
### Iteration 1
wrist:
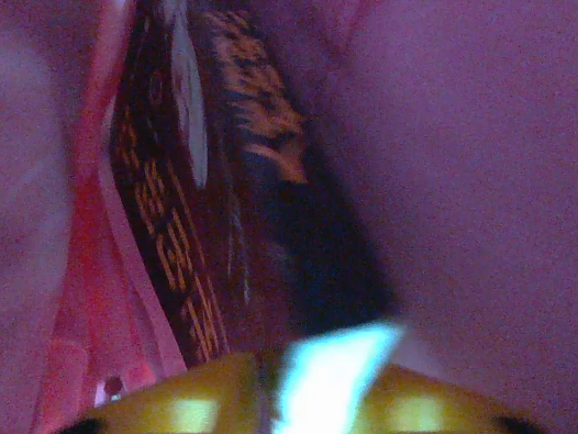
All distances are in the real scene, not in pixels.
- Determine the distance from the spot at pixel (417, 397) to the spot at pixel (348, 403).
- 1.2 cm
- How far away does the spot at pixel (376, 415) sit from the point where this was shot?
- 7.0 cm

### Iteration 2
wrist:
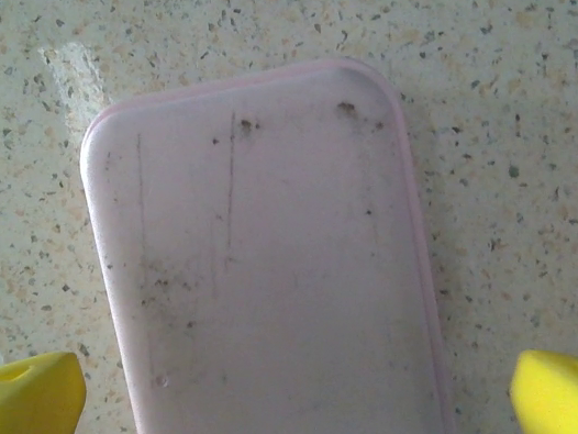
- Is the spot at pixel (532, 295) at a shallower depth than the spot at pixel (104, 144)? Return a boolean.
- false

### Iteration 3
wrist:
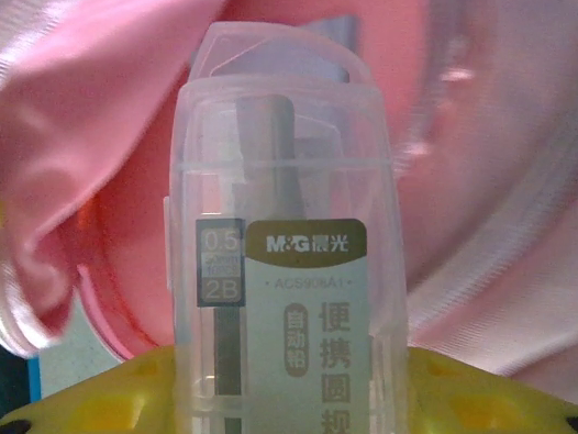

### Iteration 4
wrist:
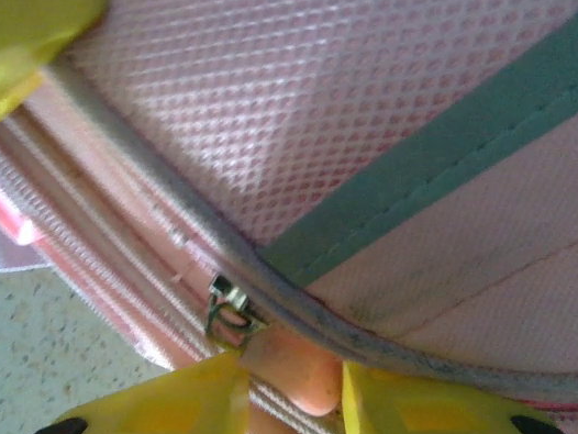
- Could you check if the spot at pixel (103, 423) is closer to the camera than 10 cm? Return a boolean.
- true
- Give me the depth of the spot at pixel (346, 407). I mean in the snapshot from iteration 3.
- 7.4 cm
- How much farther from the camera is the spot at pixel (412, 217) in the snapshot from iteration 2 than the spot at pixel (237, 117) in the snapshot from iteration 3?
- 3.4 cm
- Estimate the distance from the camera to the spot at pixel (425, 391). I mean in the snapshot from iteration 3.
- 7.0 cm
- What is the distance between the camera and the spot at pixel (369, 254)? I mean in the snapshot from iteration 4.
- 6.1 cm
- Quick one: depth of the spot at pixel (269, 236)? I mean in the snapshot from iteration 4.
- 6.3 cm
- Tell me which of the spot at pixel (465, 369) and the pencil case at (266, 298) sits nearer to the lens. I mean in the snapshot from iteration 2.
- the pencil case at (266, 298)
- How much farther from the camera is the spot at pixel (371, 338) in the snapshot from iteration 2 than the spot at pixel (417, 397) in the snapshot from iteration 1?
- 4.9 cm
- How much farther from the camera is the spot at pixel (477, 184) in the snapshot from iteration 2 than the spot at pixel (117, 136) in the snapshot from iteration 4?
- 7.7 cm
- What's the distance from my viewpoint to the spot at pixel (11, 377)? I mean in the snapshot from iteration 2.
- 7.8 cm
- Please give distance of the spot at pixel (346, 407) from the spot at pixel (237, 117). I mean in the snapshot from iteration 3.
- 5.7 cm
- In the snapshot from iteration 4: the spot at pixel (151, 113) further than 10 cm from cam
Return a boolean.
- false
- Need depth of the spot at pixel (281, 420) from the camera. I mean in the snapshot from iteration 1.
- 8.5 cm
